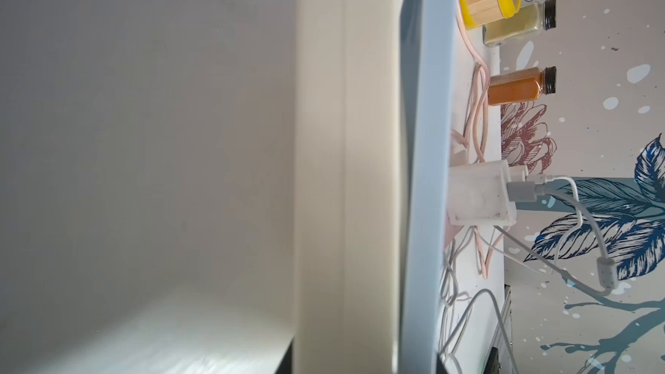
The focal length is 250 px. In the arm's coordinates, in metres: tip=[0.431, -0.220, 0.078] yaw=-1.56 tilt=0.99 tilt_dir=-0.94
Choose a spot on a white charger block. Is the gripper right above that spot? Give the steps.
White charger block: at (479, 205)
Spot straight below the gripper: (266, 282)
Offset right in the image ≈ 0.193 m
Offset up in the image ≈ 0.028 m
Image right, in the arm's axes = (cos(yaw), sin(yaw)) = (cos(-1.56), sin(-1.56)) = (0.011, -1.000)
Image up, in the arm's axes = (-sin(yaw), cos(yaw)) = (1.000, 0.011)
Move = offset right × image right + offset up × image up = 0.193 × (0.011, -1.000) + 0.028 × (1.000, 0.011) = (0.030, -0.193) m
New position = tip + move = (0.431, -0.220) + (0.030, -0.193) = (0.461, -0.413) m
Length of the move = √(0.030² + (-0.193)²) = 0.195 m
Lined up (within 0.02 m)? 0.195 ≥ 0.02, so no
